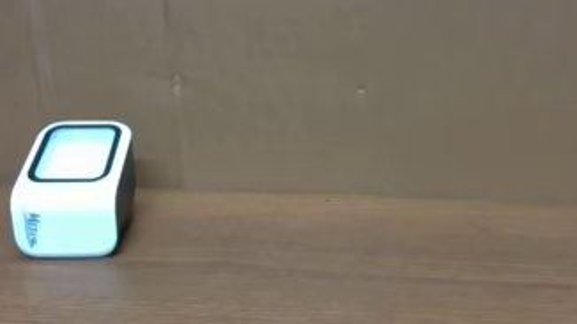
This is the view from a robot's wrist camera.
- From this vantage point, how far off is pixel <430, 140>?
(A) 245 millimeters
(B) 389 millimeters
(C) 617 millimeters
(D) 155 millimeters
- C
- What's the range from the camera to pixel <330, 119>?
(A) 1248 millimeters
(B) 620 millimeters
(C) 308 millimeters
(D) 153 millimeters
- B
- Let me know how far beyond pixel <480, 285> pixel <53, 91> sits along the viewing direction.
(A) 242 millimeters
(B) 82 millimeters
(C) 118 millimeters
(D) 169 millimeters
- D
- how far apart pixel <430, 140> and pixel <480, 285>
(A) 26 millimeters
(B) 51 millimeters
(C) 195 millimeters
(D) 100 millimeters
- C
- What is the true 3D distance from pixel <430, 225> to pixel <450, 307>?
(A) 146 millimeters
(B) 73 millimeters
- A
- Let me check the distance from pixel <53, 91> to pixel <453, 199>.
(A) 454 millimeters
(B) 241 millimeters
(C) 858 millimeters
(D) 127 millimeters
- A
